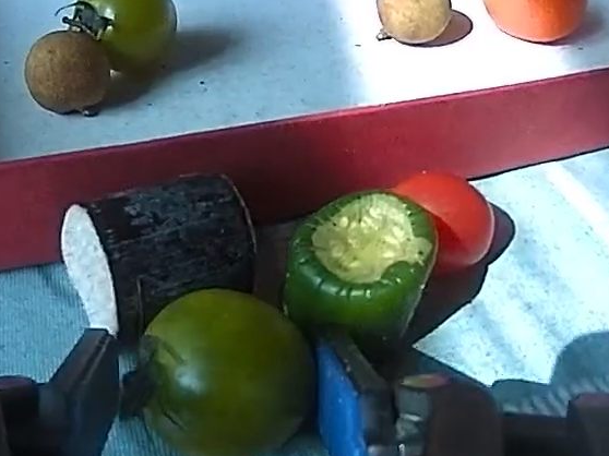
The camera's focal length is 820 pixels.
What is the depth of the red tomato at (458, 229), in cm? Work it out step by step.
Physical size ≈ 2.6 cm
Edges: (428, 171), (475, 263)
Size in pixels = √((475 - 428)² + (263 - 171)²) = 103 px
Depth = focal length · physical size / size in pixels = 820 · 2.6 / 103 = 20.7 cm
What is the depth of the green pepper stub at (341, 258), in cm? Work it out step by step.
Physical size ≈ 3.0 cm
Edges: (292, 237), (423, 293)
Size in pixels = √((423 - 292)² + (293 - 237)²) = 142 px
Depth = focal length · physical size / size in pixels = 820 · 3.0 / 142 = 17.3 cm
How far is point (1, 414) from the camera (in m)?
0.092
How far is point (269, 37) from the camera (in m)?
0.300
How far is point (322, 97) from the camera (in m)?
0.266
